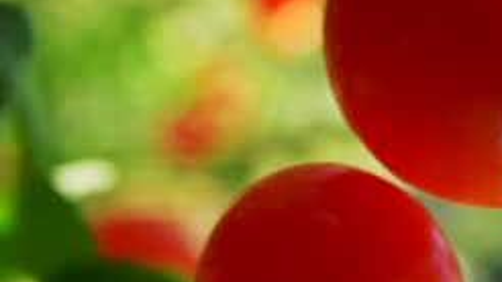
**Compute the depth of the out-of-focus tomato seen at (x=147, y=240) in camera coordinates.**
40.2 cm

